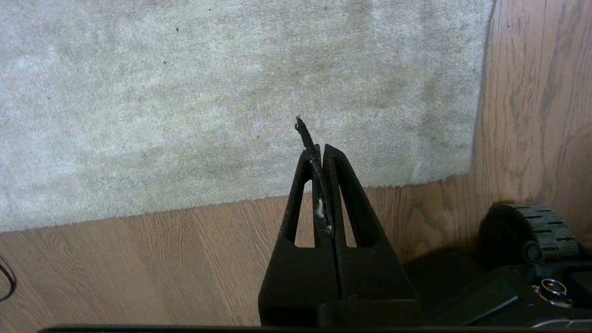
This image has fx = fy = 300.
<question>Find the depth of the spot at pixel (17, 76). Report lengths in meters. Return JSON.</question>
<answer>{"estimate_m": 0.448}</answer>
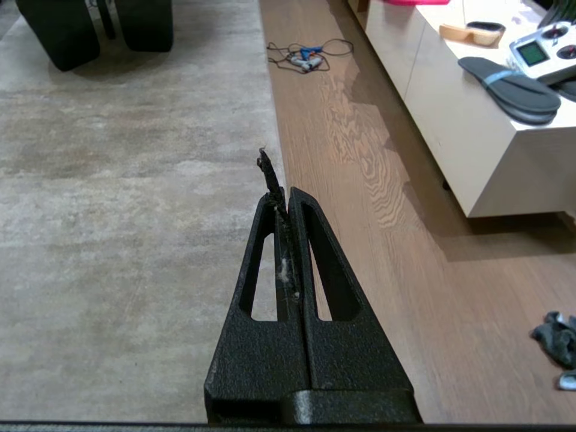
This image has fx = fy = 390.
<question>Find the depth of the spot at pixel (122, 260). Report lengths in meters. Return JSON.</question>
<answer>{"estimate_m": 1.093}</answer>
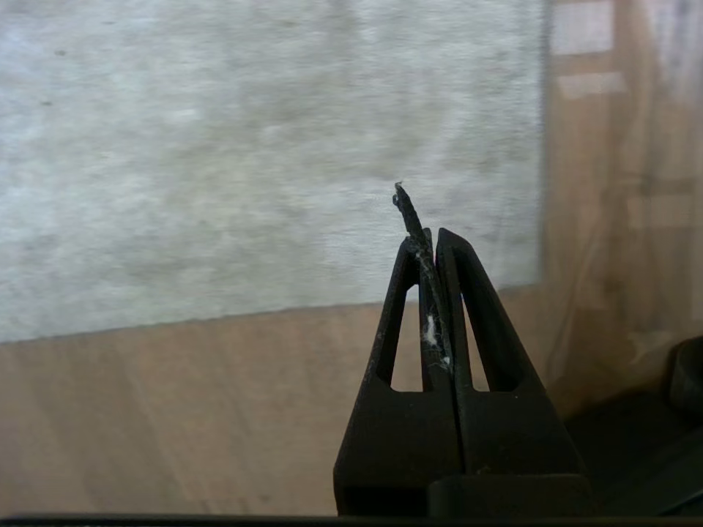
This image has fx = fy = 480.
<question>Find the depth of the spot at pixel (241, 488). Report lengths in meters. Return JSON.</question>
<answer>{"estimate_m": 0.652}</answer>
